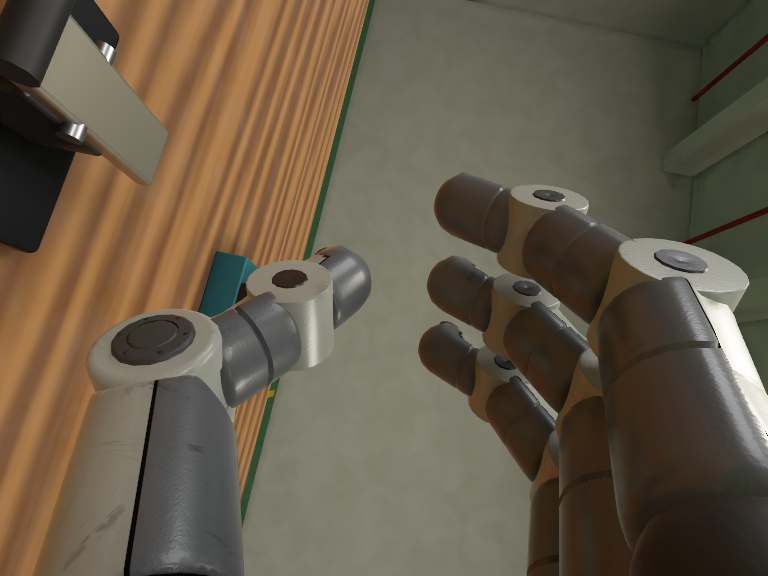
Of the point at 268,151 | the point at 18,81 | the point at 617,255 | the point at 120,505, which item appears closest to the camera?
the point at 120,505

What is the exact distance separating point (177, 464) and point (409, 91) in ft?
20.172

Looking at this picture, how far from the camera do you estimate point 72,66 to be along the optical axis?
0.174 metres

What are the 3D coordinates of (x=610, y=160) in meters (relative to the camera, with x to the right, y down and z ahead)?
(2.915, -1.641, 5.535)

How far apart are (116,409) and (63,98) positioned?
15.5 centimetres

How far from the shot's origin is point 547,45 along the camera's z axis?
5837 mm

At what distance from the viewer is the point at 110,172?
29.3 cm

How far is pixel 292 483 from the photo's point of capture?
183.55 inches

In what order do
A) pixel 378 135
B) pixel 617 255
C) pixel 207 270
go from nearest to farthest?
pixel 617 255 < pixel 207 270 < pixel 378 135

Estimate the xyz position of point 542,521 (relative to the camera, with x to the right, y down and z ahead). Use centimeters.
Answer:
(4.0, 5.8, 10.8)

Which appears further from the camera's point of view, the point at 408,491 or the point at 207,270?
the point at 408,491

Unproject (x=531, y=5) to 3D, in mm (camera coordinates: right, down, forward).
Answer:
(1991, -3814, 5807)

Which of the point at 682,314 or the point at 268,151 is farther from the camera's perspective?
the point at 268,151

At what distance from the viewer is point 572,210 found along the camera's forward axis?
109 millimetres

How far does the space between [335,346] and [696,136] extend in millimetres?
4812

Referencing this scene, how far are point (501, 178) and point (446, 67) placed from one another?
1.704m

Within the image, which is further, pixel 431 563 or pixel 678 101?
pixel 678 101

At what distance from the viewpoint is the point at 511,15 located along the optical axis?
19.392 ft

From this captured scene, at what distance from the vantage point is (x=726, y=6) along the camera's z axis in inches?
207.57

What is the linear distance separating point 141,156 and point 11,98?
65 millimetres

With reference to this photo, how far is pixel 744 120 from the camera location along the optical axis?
4.361m

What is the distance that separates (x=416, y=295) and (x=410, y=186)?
1.384 m

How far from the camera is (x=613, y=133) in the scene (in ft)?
18.411
